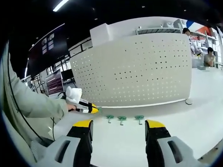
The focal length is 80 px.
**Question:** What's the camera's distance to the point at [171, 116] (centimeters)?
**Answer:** 24.7 centimeters

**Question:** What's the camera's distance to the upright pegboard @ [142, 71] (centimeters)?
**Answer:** 33.6 centimeters

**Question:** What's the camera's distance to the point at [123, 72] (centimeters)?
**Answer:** 36.9 centimeters

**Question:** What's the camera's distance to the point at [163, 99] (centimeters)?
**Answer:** 34.5 centimeters

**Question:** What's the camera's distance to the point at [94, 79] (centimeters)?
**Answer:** 43.7 centimeters

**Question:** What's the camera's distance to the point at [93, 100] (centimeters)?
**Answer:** 49.9 centimeters

